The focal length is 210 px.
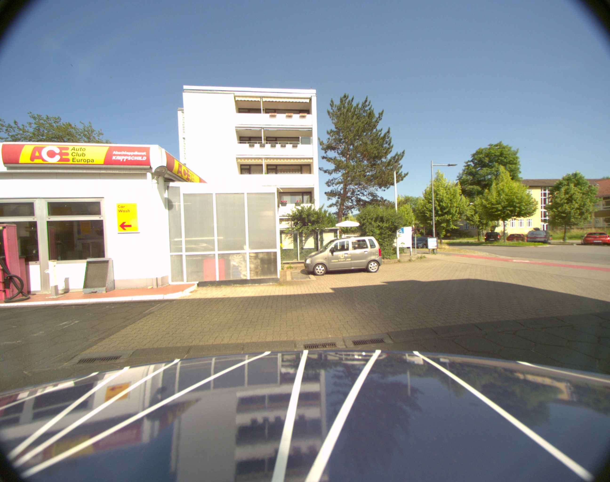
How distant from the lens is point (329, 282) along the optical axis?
325 inches

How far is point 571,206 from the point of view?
24102mm

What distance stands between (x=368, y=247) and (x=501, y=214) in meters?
24.3

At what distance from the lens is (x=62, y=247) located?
17.9m

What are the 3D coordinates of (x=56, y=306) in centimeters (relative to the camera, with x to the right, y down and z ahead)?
(-658, 165, 564)

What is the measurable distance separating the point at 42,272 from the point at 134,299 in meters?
3.08

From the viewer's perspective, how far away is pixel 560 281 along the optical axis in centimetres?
665

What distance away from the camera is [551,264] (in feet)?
36.7

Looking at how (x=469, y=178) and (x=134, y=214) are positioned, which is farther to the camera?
(x=469, y=178)

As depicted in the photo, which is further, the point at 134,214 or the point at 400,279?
the point at 400,279

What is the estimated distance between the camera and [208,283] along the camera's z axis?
7313mm

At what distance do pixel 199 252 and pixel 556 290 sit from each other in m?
10.4

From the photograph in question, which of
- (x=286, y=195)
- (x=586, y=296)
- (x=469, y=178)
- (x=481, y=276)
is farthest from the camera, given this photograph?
(x=469, y=178)

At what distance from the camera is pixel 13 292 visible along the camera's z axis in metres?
5.78

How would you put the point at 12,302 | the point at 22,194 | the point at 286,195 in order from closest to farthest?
1. the point at 12,302
2. the point at 22,194
3. the point at 286,195

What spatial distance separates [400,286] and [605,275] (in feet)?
24.5

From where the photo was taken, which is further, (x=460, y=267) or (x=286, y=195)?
(x=286, y=195)

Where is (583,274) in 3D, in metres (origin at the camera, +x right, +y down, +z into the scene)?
(10.14, 1.13, 7.84)

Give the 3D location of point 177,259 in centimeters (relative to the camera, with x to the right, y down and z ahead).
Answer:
(-427, 54, 710)

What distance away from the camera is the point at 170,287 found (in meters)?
7.11

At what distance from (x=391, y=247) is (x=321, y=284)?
21.8ft

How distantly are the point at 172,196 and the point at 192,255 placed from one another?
6.89 feet

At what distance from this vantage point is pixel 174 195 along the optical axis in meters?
7.20
